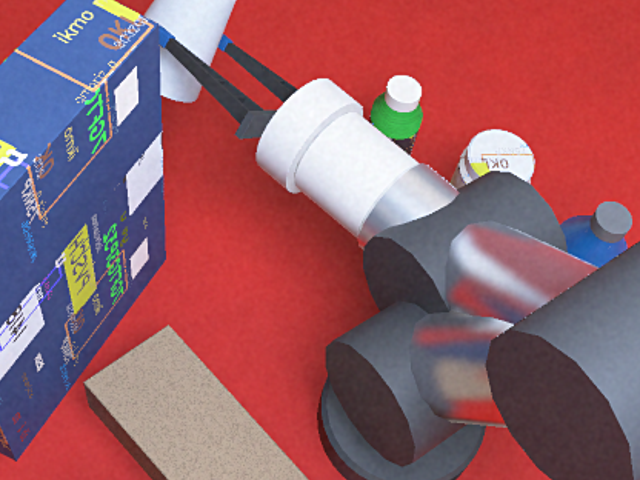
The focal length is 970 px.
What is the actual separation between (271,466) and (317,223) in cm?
24.9

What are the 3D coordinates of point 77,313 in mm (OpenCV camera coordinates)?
(-167, 52, 707)

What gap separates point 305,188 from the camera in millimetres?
718

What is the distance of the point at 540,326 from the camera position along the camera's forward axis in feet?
1.477

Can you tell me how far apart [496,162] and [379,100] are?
120 millimetres

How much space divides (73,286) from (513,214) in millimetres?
300

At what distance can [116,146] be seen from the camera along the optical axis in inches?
24.79

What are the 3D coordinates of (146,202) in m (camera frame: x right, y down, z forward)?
(-0.123, -0.027, 0.729)

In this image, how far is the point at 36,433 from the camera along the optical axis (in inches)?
29.41

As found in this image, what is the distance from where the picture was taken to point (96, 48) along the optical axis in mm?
584

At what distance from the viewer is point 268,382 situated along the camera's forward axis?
79.2 cm

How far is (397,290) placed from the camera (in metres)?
0.679

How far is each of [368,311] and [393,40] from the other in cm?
31.3

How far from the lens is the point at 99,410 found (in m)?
0.741
